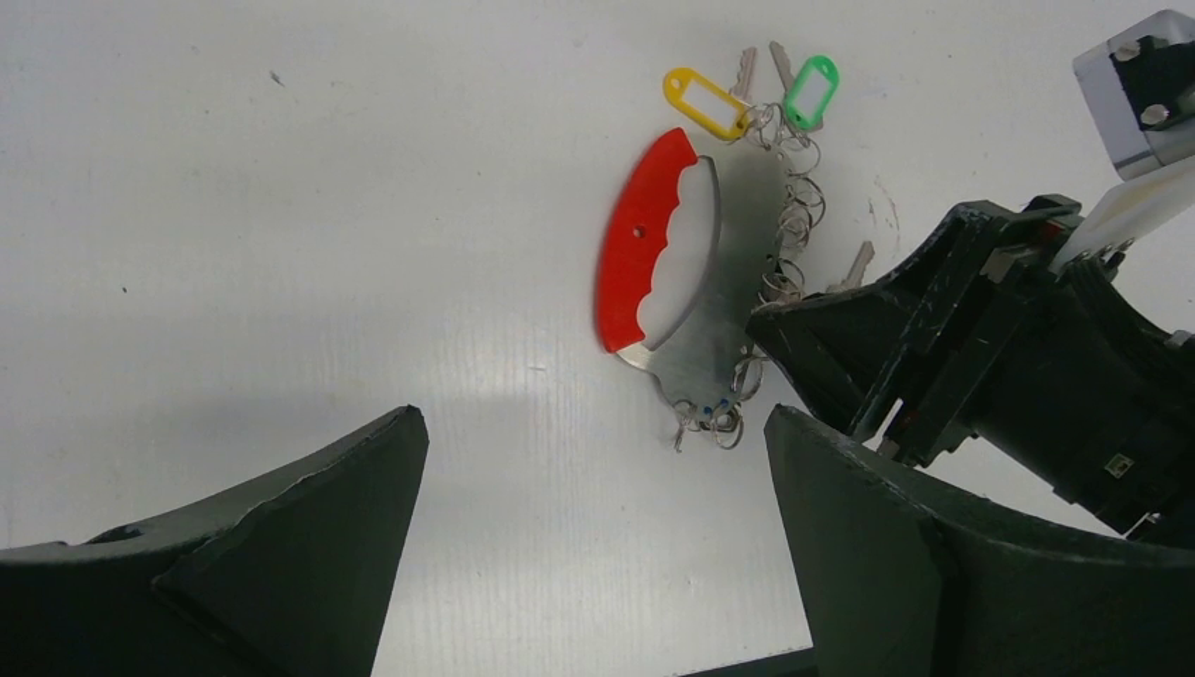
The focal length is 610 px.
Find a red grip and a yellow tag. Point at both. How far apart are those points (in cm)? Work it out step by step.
Red grip: at (636, 236), depth ≈ 29.6 cm
Yellow tag: at (695, 95), depth ≈ 31.1 cm
Gap across the image ≈ 8.1 cm
Depth gap = 31.1 - 29.6 = 1.5 cm
Straight-line distance = √(gap across the image² + depth gap²) = √(8.1² + 1.5²) = 8.2 cm
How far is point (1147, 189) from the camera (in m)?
0.165
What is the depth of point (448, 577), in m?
0.260
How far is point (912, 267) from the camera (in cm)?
20.5
